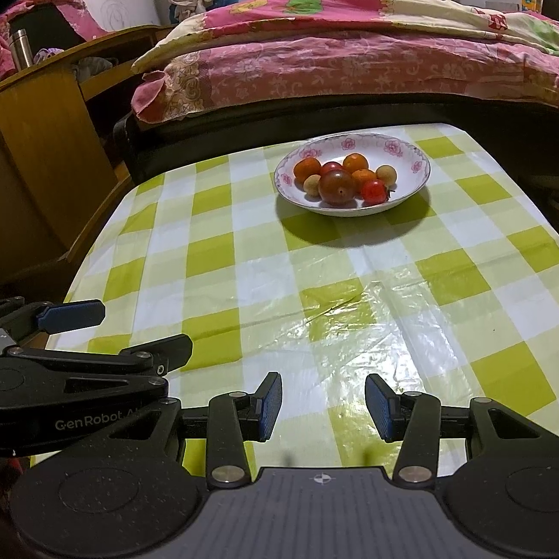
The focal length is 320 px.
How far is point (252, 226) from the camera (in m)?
0.344
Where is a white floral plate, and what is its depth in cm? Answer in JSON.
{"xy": [406, 158], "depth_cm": 35.8}
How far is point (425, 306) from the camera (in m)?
0.252
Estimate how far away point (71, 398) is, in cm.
7.7
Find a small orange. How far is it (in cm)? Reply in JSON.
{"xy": [308, 165], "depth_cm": 35.1}
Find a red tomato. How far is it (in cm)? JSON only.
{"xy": [373, 191], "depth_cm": 31.5}
